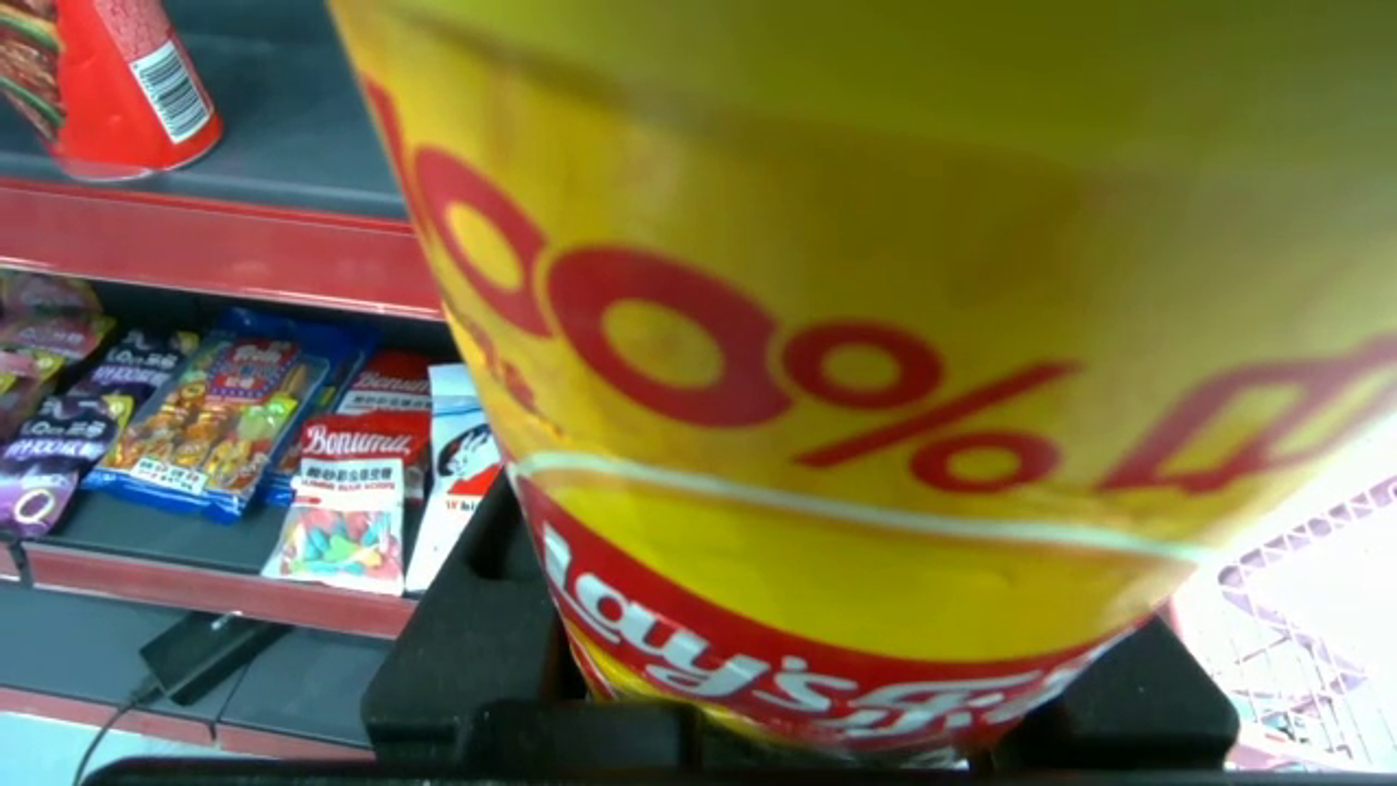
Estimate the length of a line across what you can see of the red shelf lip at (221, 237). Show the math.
True span ≈ 4.1 cm
Edge pixels: (215, 294), (225, 203)
Span in the image = sqrt((225 - 215)^2 + (294 - 203)^2) = 92 px
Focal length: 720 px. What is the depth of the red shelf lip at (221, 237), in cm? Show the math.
Distance from the camera = focal length * true span / span in the image = 720 * 4.1 / 92 = 32.1 cm
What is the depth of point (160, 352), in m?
0.789
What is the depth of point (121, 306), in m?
0.831
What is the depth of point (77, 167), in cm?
30.1
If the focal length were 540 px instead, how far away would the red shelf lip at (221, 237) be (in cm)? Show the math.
Distance from the camera = focal length * true span / span in the image = 540 * 4.1 / 92 = 24.1 cm
